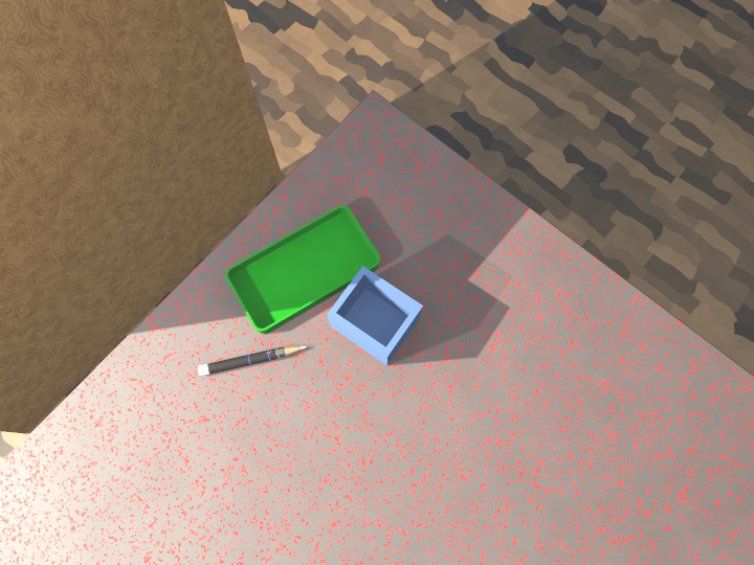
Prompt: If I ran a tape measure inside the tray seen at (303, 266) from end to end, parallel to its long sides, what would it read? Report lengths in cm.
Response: 15.8 cm

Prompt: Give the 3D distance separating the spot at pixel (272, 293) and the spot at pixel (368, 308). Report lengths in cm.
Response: 11.1 cm

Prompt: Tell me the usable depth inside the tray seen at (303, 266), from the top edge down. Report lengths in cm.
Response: 1.6 cm

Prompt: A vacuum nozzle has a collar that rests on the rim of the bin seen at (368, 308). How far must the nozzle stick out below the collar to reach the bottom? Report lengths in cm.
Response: 5.4 cm

